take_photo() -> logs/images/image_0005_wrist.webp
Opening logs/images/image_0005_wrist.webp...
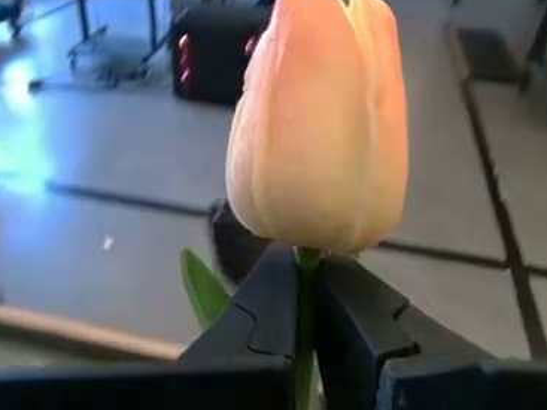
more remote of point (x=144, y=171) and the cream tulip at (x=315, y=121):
point (x=144, y=171)
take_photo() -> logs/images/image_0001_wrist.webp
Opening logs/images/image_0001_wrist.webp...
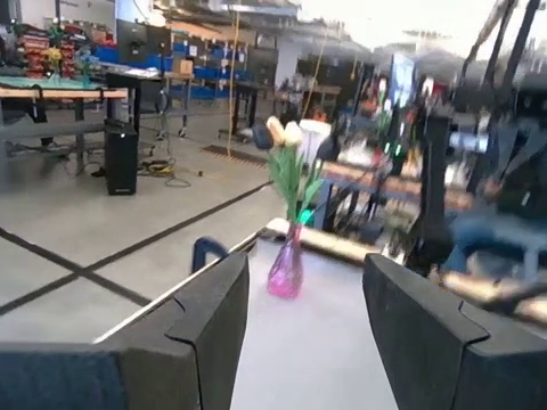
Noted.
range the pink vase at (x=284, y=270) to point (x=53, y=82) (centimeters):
348.3
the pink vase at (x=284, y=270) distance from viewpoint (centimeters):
71.3
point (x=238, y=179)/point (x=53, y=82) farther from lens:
point (x=238, y=179)
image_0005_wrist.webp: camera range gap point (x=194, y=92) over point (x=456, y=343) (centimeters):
294.9
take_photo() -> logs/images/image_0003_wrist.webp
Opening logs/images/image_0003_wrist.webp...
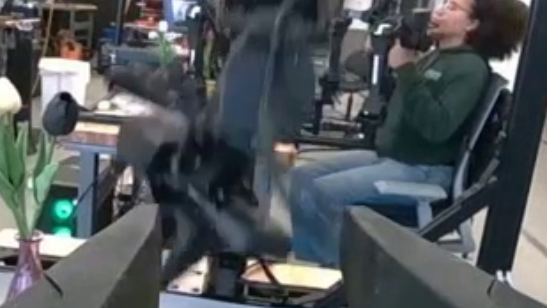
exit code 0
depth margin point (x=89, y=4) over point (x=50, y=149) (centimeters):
449.9
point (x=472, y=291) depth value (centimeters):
7.5
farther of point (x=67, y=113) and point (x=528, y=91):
point (x=528, y=91)
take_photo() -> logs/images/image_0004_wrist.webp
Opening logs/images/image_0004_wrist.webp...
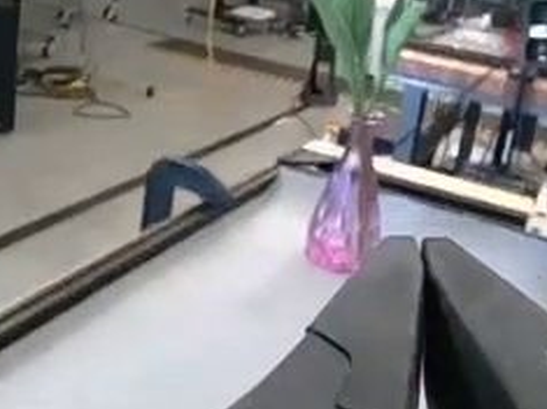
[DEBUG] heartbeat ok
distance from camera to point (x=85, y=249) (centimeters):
256.5
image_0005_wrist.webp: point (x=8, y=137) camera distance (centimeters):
256.6
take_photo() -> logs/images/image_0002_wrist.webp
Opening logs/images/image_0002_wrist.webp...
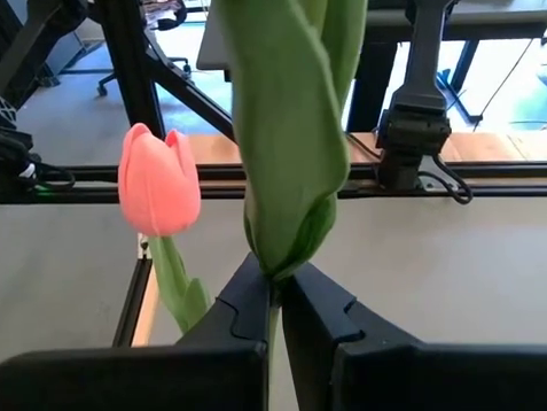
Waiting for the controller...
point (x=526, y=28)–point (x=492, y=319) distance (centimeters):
64.4
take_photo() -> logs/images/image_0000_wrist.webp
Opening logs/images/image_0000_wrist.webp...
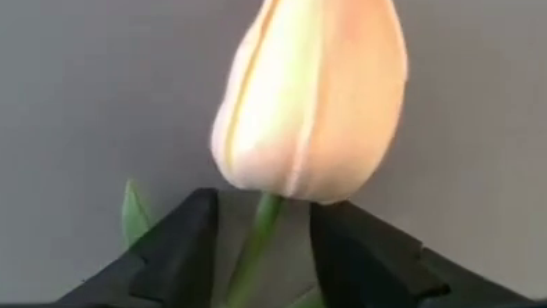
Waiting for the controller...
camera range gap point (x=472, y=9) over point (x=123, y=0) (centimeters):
2.0
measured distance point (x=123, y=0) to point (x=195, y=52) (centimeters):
1.7
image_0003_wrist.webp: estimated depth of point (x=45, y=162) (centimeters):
59.1
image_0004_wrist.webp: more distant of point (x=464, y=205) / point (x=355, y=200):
point (x=464, y=205)
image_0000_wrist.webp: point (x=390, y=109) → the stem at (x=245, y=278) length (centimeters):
4.9
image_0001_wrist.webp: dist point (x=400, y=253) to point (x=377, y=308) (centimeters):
87.7
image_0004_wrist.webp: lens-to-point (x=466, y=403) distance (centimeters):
7.8
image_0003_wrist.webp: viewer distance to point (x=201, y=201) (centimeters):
39.6
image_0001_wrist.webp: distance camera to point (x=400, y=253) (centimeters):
91.5
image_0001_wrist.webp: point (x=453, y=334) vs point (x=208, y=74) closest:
point (x=453, y=334)
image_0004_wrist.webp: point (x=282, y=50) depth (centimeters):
555.0
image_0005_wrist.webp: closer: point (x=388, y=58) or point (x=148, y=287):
point (x=388, y=58)
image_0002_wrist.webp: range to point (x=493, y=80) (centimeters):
261.0
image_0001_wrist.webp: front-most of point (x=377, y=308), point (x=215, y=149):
point (x=377, y=308)
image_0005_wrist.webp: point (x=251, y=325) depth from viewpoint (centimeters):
6.8
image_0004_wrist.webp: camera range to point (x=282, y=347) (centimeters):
57.0
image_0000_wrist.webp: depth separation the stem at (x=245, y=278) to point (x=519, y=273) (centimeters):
3.0
